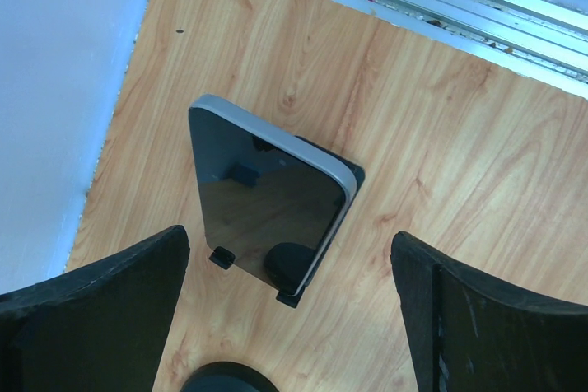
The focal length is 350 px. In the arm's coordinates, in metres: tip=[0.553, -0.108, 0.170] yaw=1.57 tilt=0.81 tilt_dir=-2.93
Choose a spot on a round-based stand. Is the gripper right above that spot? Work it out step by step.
Round-based stand: at (221, 375)
Spot straight below the gripper: (294, 230)
Offset right in the image: about -0.101 m
Offset up in the image: about -0.162 m
Image right, in the arm's axes = (cos(yaw), sin(yaw)) = (cos(1.57), sin(1.57)) = (0.001, 1.000)
Image up, in the arm's axes = (-sin(yaw), cos(yaw)) = (-1.000, 0.001)
Move = offset right * image right + offset up * image up = -0.101 * (0.001, 1.000) + (-0.162) * (-1.000, 0.001) = (0.162, -0.101) m
Target = tip + move = (0.553, -0.108) + (0.162, -0.101) = (0.715, -0.209) m
Length of the move = sqrt(0.162^2 + (-0.101)^2) = 0.191 m
Lined up (within 0.02 m)? 0.191 >= 0.02, so no
